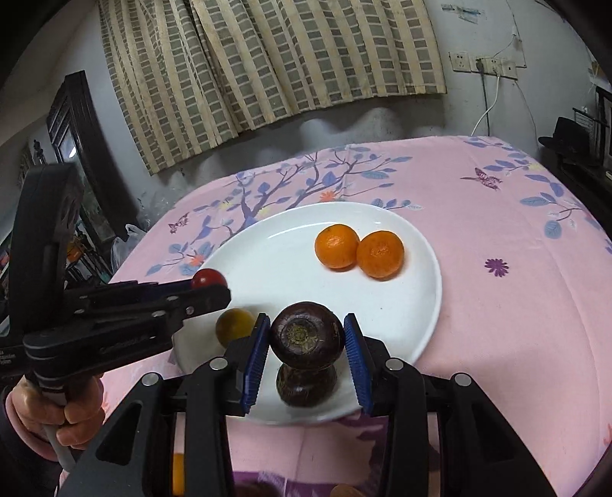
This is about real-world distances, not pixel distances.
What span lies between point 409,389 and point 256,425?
0.134 m

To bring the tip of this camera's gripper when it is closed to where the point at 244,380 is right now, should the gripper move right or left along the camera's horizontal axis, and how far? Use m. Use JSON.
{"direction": "left", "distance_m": 0.022}

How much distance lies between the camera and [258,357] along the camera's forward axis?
88 mm

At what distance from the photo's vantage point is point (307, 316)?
11.6 centimetres

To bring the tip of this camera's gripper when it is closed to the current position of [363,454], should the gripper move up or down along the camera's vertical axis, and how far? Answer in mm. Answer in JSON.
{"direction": "down", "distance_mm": 87}

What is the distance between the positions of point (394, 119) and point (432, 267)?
0.847m

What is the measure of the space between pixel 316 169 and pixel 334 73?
20.28 inches

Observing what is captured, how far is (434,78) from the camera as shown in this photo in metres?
0.513

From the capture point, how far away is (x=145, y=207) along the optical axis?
1230 millimetres

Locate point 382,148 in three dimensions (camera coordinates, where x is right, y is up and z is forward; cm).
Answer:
(16.0, 24.0, 44.5)

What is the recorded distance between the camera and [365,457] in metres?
0.107

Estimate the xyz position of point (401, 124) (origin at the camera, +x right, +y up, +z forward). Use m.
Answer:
(0.373, 0.536, 0.766)

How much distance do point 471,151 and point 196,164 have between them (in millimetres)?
1154

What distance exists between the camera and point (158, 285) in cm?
15.5

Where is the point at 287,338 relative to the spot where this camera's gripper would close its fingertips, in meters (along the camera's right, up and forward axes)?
(-0.011, -0.002, -0.017)

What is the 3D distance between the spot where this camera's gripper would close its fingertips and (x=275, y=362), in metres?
0.072

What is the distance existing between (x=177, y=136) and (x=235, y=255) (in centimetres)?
97.3

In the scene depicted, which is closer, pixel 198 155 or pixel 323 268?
pixel 323 268

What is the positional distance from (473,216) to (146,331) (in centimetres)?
32.5

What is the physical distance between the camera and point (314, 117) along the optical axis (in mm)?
816

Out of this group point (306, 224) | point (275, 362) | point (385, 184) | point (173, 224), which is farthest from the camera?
point (173, 224)

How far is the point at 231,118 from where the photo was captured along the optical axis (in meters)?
0.716

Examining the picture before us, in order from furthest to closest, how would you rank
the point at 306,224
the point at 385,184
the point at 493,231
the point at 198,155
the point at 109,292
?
1. the point at 198,155
2. the point at 385,184
3. the point at 306,224
4. the point at 493,231
5. the point at 109,292

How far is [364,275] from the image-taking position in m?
0.221

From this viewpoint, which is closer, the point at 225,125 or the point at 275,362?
the point at 275,362

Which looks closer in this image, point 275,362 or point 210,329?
point 275,362

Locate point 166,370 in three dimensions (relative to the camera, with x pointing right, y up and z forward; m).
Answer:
(-0.154, -0.120, 0.203)
